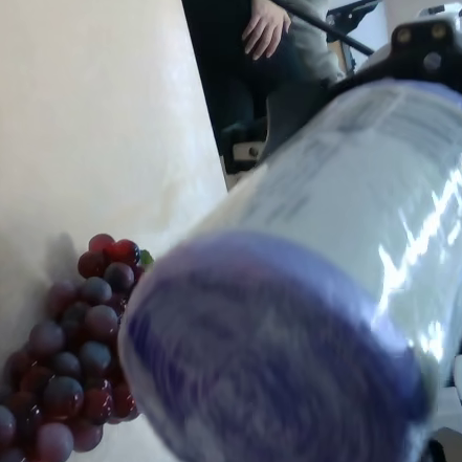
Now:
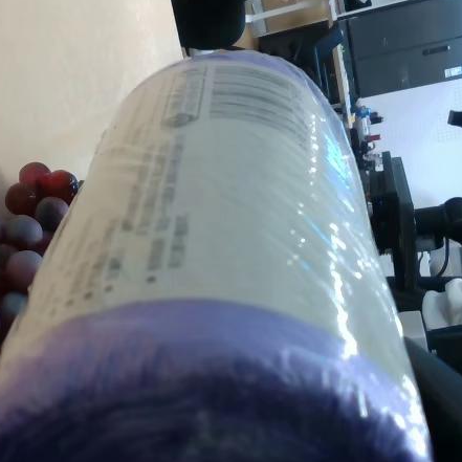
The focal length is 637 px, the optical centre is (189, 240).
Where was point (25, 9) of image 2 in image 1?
[89, 108]
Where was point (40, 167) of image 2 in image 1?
[106, 237]
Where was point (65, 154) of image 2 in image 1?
[126, 227]
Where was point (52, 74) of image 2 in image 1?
[111, 162]
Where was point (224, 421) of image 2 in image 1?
moved
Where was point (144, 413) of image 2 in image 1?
moved
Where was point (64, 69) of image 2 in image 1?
[120, 157]
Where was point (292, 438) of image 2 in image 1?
on the gripper
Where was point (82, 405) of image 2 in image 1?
on the gripper
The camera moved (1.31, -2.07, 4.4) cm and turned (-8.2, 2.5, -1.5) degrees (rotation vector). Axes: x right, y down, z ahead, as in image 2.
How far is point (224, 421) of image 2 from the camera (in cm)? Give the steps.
Same point in image 1: it moved, so can't triangulate
Estimated depth: about 6.7 cm
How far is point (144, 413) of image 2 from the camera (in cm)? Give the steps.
Same point in image 1: it moved, so can't triangulate
Estimated depth: about 6.7 cm
